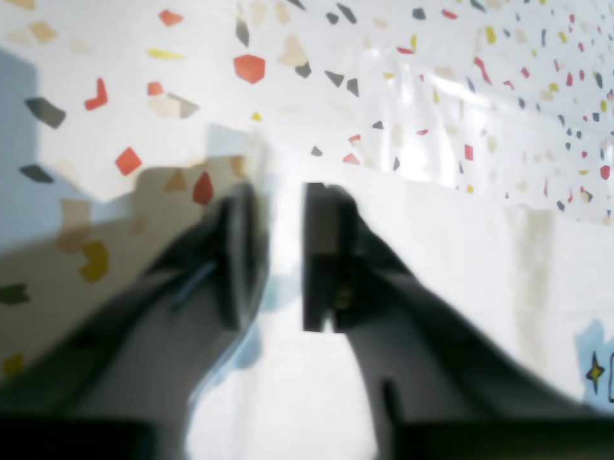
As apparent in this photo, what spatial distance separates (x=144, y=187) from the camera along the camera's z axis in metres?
0.11

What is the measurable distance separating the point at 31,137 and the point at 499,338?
0.779 ft

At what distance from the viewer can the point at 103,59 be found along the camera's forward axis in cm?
10.8

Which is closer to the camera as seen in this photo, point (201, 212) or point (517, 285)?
point (201, 212)

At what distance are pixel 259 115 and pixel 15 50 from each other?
0.256 ft

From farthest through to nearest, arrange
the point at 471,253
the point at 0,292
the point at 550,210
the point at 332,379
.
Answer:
the point at 550,210, the point at 471,253, the point at 332,379, the point at 0,292

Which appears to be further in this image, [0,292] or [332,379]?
[332,379]

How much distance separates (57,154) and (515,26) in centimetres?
28.2

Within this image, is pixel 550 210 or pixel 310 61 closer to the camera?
pixel 310 61

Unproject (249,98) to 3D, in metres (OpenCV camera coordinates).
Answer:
(-0.023, -0.051, 0.134)

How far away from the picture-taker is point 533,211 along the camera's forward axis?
0.23 m

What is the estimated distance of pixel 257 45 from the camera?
138mm

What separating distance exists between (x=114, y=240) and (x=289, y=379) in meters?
0.08

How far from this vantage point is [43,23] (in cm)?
10.0

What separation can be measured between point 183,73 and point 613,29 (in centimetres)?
41.0

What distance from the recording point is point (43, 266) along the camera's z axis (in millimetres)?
95

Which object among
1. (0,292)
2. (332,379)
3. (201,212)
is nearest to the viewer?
(0,292)

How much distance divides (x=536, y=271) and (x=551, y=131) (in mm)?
102

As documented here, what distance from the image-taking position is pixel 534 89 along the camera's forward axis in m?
0.25

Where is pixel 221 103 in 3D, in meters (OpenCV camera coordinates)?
(-0.032, -0.047, 0.128)

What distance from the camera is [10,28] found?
95mm

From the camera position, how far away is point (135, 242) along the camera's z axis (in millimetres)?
109

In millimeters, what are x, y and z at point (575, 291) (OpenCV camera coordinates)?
(189, 44, 255)
